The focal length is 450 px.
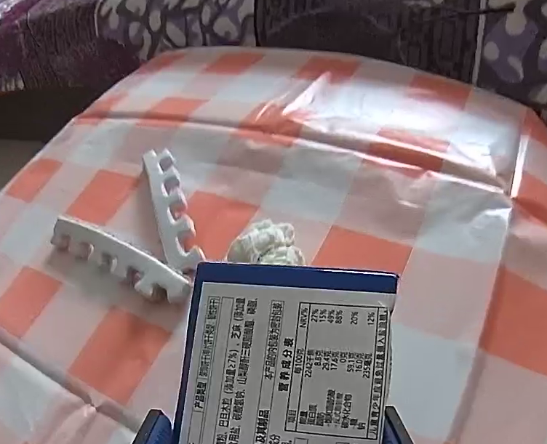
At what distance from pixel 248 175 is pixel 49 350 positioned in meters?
0.196

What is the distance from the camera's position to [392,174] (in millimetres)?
314

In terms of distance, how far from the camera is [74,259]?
32.7 centimetres

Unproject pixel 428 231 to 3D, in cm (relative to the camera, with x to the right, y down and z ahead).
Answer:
(10.0, 0.4, 28.0)

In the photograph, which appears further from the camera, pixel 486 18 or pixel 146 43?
pixel 146 43

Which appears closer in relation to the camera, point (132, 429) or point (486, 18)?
point (132, 429)

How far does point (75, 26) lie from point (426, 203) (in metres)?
0.647

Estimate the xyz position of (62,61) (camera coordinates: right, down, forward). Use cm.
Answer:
(-37.2, -30.5, 71.0)

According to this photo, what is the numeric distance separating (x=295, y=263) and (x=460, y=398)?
11.6 centimetres

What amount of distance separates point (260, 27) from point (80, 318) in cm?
40.3

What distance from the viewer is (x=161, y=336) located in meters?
0.265

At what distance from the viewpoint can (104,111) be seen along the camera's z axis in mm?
465

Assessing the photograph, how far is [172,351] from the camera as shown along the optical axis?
25.7 centimetres

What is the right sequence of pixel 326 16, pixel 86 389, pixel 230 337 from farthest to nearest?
pixel 326 16 > pixel 86 389 > pixel 230 337

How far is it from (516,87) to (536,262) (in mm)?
243

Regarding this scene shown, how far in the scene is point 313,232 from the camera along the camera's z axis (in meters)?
0.301

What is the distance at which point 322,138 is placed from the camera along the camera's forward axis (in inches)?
13.82

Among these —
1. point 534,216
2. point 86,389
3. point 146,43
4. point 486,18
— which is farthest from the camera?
point 146,43

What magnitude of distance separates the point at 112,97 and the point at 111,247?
0.855ft

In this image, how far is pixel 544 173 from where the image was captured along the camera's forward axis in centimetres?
31.3

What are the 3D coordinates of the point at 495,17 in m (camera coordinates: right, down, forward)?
(0.223, -0.223, 0.390)

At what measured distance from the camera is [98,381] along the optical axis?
251 mm

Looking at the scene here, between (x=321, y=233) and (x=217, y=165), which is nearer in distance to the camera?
(x=321, y=233)
